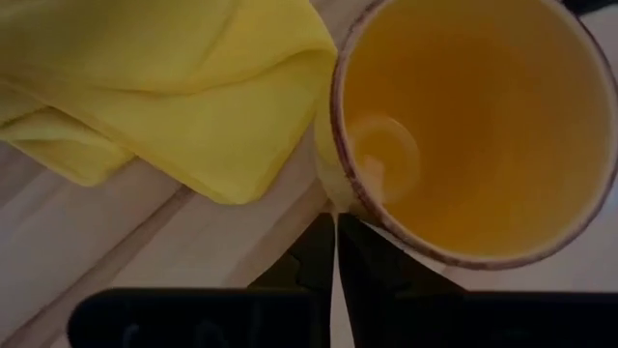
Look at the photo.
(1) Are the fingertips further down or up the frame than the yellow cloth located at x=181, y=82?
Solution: down
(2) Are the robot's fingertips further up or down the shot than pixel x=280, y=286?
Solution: up
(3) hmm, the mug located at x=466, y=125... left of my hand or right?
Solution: right
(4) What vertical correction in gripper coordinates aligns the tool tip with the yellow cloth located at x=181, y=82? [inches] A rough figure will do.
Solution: 2 in up
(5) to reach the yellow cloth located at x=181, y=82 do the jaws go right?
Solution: no
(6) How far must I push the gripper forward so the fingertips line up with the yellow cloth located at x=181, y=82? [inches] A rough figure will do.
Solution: roughly 3 in
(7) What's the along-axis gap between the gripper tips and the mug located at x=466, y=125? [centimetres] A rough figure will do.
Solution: roughly 4 cm
